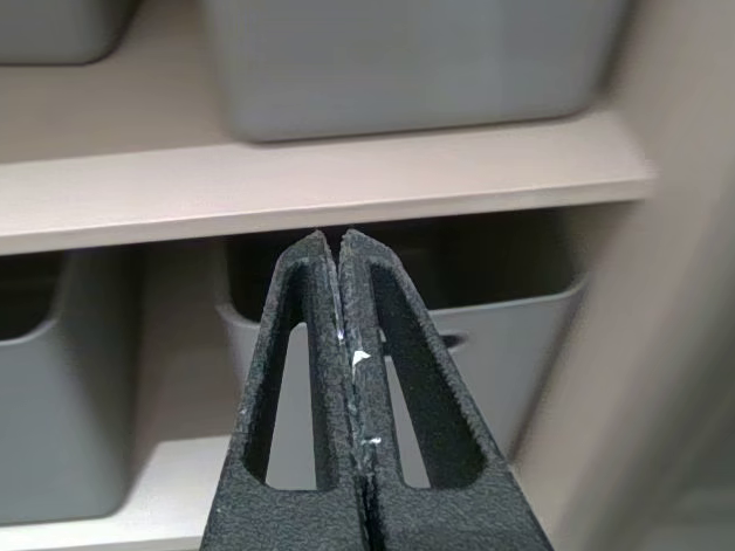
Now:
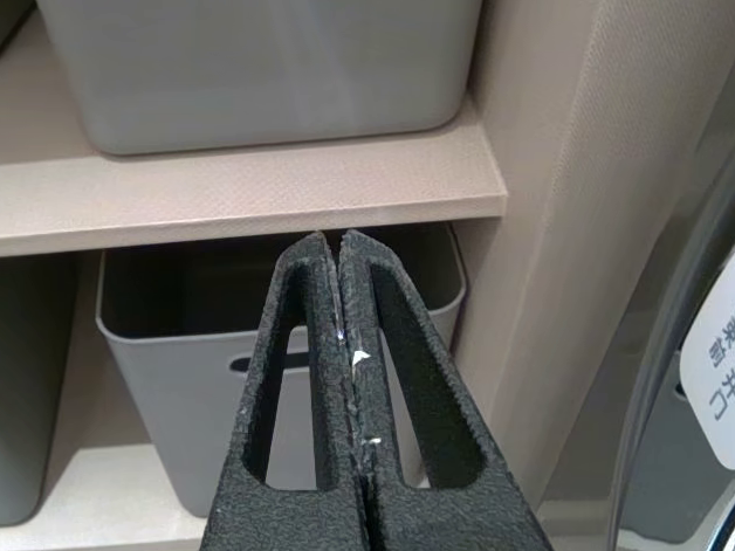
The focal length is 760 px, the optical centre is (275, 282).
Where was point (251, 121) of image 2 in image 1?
[395, 107]
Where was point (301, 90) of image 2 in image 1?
[449, 76]
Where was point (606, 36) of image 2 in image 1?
out of view
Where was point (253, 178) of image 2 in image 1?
[395, 164]
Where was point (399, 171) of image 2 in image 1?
[540, 156]
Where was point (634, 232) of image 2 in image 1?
out of view
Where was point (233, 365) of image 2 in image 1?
hidden
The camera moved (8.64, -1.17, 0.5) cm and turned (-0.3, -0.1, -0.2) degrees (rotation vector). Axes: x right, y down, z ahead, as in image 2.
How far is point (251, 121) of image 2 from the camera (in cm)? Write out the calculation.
In image 1: (395, 107)
Lens distortion: small
Without the rotation = (395, 107) rotated by (0.3, 0.1, 0.2) degrees = (397, 103)
Parallax in x = 397 − 251 = 146 px
Pixels from centre = 397 − 275 = 122 px
Depth = (focal length × move right − pixels from centre × move ahead) ÷ parallax = (760 × 8.64 − 122 × 0.5) ÷ 146 = (6566.4 − 61) ÷ 146 = 6505.4 ÷ 146 = 44.6 cm
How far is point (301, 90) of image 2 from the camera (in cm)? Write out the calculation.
In image 1: (449, 76)
Lens distortion: small
Without the rotation = (449, 76) rotated by (0.3, 0.1, 0.2) degrees = (451, 72)
Parallax in x = 451 − 301 = 150 px
Pixels from centre = 451 − 275 = 176 px
Depth = (focal length × move right − pixels from centre × move ahead) ÷ parallax = (760 × 8.64 − 176 × 0.5) ÷ 150 = (6566.4 − 88) ÷ 150 = 6478.4 ÷ 150 = 43.2 cm
